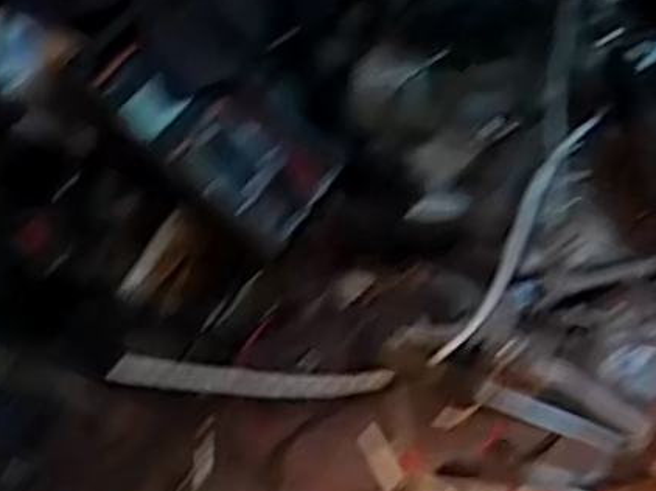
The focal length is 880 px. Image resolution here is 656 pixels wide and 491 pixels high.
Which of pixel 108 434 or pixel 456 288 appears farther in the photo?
pixel 456 288

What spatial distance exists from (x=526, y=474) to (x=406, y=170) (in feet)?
0.856

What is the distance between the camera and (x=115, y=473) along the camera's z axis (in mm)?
637

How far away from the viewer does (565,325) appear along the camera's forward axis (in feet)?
2.253

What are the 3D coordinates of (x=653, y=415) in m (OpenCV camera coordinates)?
(0.231, 0.121, 0.633)

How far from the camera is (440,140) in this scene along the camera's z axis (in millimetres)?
768

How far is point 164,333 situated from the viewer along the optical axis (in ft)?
2.204

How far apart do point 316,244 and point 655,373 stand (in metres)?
0.276

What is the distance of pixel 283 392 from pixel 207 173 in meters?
0.176

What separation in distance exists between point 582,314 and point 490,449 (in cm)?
13.0

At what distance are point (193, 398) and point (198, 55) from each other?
0.860 ft

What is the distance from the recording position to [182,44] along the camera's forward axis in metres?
0.678

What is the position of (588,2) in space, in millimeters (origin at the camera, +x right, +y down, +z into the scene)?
(242, -226, 820)

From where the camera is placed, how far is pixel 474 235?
27.91 inches

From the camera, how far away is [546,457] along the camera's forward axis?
25.03 inches

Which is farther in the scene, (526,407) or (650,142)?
(650,142)

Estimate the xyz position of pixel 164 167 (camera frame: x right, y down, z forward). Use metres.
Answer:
(-0.124, -0.059, 0.661)

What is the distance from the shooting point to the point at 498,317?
2.251ft

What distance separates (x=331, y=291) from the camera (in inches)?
27.48

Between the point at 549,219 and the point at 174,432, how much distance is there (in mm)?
340
